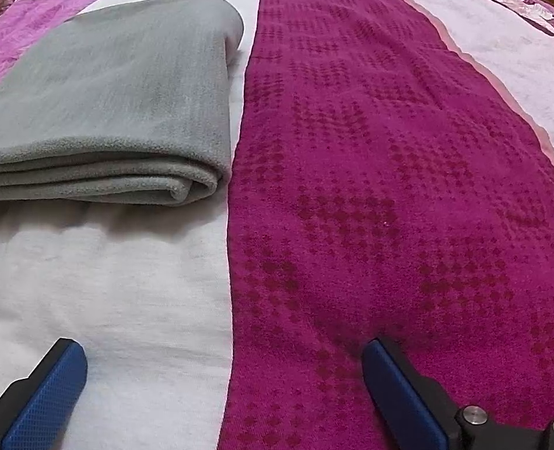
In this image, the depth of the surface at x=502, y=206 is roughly 13 centimetres.
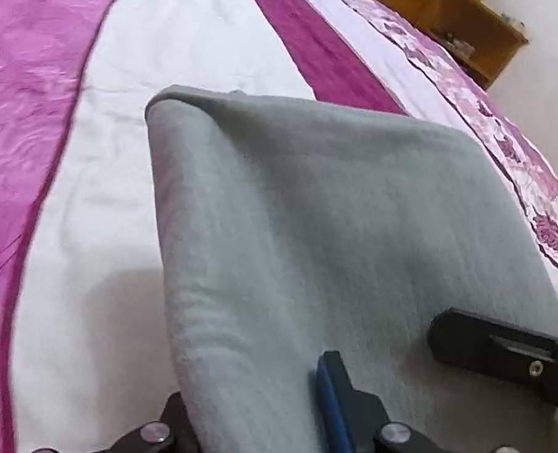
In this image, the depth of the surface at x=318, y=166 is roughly 13 centimetres.
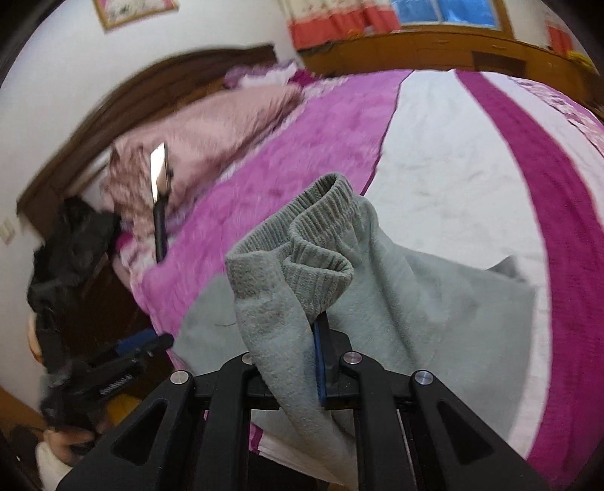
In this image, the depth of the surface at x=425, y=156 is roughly 35 centimetres.
